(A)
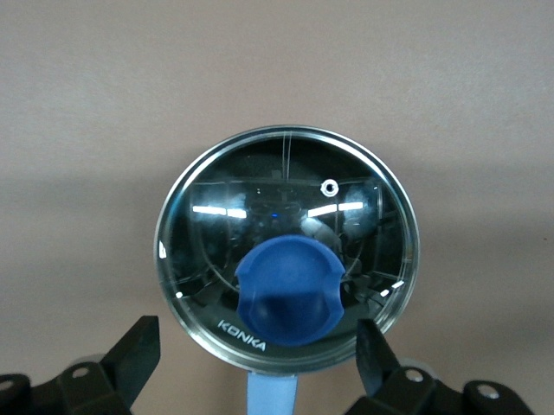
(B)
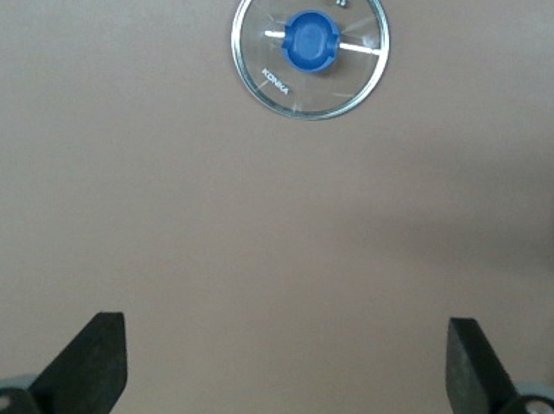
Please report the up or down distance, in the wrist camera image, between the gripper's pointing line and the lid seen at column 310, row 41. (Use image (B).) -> 13.0 centimetres up.
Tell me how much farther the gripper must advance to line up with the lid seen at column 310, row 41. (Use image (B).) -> 39.9 centimetres.
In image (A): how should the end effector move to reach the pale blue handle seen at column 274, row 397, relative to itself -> 0.7 centimetres to the right, 8.0 centimetres down, 7.2 centimetres forward.
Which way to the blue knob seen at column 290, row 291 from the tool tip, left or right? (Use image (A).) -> Right.
